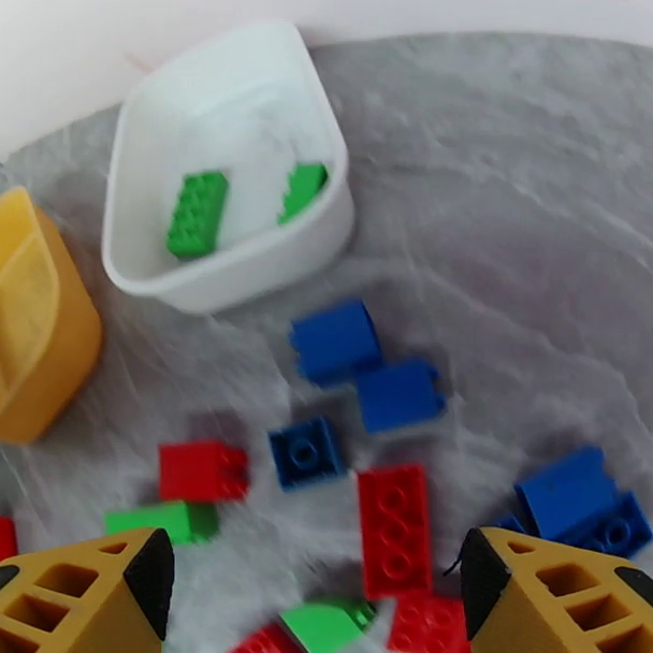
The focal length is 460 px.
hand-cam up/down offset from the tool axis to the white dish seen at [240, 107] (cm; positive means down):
-9.2
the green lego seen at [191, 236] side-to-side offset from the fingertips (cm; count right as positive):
-8.3
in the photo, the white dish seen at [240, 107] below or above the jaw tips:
above
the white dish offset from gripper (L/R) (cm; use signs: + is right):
-6.6
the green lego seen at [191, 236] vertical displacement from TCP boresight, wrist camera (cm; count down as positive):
-0.4
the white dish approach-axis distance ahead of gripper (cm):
35.8
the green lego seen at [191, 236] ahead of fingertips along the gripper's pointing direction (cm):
23.4
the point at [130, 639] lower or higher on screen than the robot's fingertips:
lower
